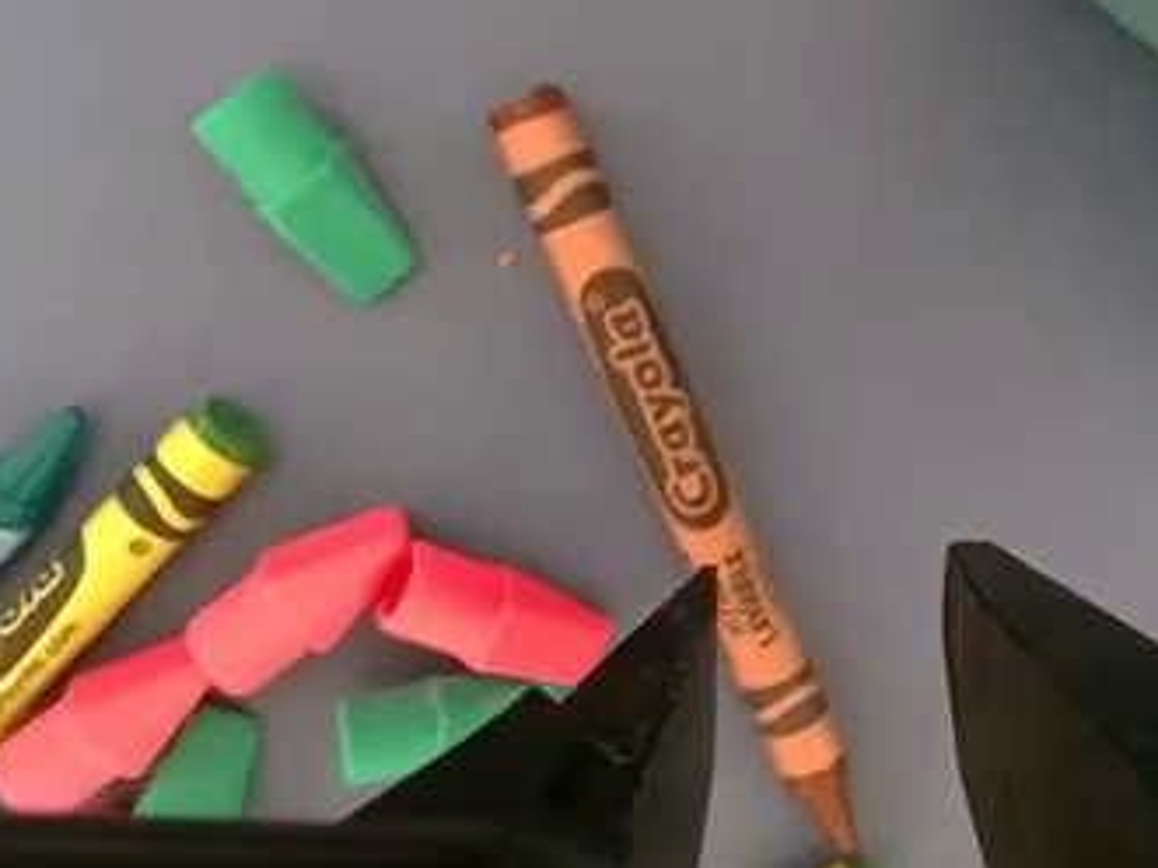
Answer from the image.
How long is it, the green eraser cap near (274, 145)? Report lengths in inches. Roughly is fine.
Approximately 1 in
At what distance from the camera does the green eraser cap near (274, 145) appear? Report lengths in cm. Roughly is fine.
Approximately 11 cm
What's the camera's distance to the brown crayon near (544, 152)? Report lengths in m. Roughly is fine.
Approximately 0.11 m
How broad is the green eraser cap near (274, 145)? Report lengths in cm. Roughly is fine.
Approximately 1 cm
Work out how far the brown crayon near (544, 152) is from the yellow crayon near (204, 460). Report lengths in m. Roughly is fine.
Approximately 0.05 m
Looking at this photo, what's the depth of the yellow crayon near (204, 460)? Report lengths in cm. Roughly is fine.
Approximately 12 cm
